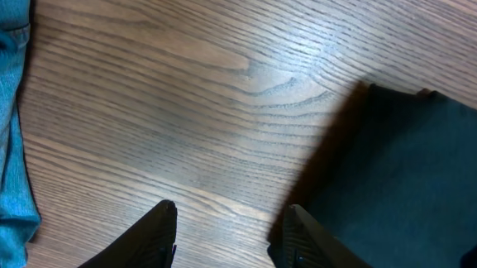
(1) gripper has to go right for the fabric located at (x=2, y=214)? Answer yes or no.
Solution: No
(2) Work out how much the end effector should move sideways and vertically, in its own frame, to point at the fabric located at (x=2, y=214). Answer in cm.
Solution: Left by 20.4 centimetres, then down by 10.8 centimetres
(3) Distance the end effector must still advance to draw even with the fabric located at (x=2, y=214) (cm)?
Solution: 10.4 centimetres
